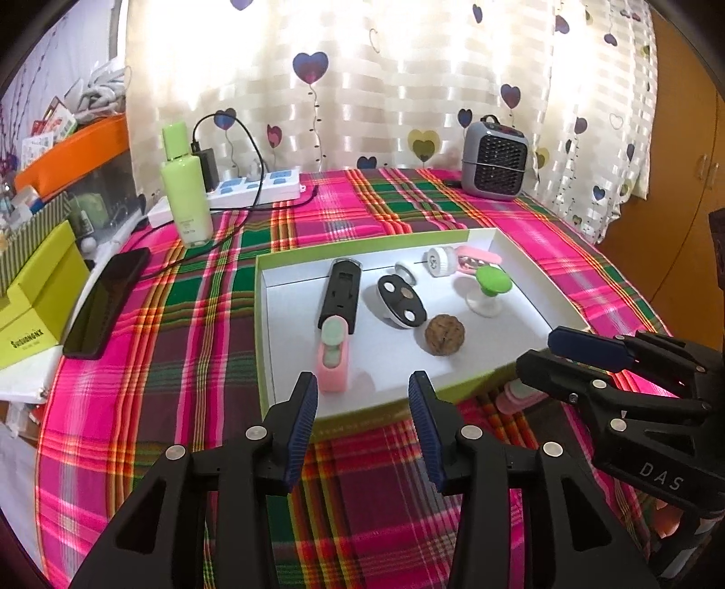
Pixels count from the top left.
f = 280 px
What distance is the surface at <457, 248> from the camera at in cm? Round it.
Answer: 26 cm
Let me know how far beyond the surface at <249, 406> the surface at <520, 301> sits along the viewing direction. Give it in cm. Round it.
Answer: 7 cm
What's the range from the camera to the surface at <572, 438> in cm? Round it.
Answer: 14 cm
What's the depth of the surface at <562, 284> in this frame in cm? Round it.
Answer: 26 cm
